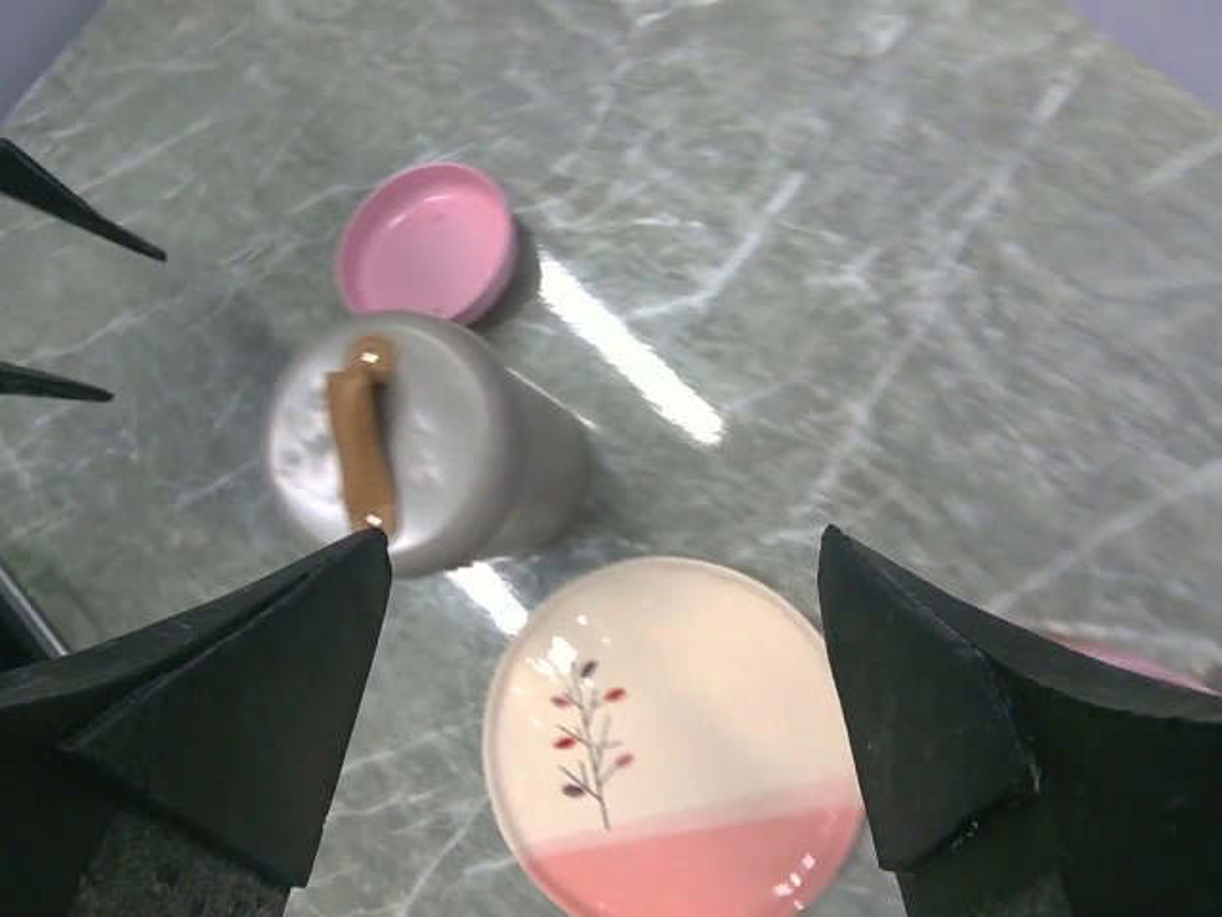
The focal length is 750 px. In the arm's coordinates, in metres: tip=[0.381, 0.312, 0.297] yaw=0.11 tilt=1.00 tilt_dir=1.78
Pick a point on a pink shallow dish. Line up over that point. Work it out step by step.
Pink shallow dish: at (430, 239)
Where the gripper would land: (699, 542)
Error right in the picture ≈ -0.165 m
Error up in the picture ≈ 0.186 m
Picture right, in the arm's axes = (cos(yaw), sin(yaw)) = (cos(0.11), sin(0.11)) = (0.994, 0.110)
Picture up, in the arm's axes = (-sin(yaw), cos(yaw)) = (-0.110, 0.994)
Move = error right × picture right + error up × picture up = -0.165 × (0.994, 0.110) + 0.186 × (-0.110, 0.994) = (-0.184, 0.167) m
New position = tip + move = (0.381, 0.312) + (-0.184, 0.167) = (0.197, 0.479) m
Distance to move = √((-0.184)² + 0.167²) = 0.248 m
Lined up already (within 0.02 m)? 0.248 ≥ 0.02, so no
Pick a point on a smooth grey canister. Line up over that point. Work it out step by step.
Smooth grey canister: at (489, 463)
Where the gripper would land: (699, 542)
Error right in the picture ≈ -0.068 m
Error up in the picture ≈ 0.031 m
Picture right, in the arm's axes = (cos(yaw), sin(yaw)) = (cos(0.11), sin(0.11)) = (0.994, 0.110)
Picture up, in the arm's axes = (-sin(yaw), cos(yaw)) = (-0.110, 0.994)
Move = error right × picture right + error up × picture up = -0.068 × (0.994, 0.110) + 0.031 × (-0.110, 0.994) = (-0.071, 0.023) m
New position = tip + move = (0.381, 0.312) + (-0.071, 0.023) = (0.310, 0.335) m
Distance to move = √((-0.071)² + 0.023²) = 0.075 m
Lined up already (within 0.02 m)? 0.075 ≥ 0.02, so no
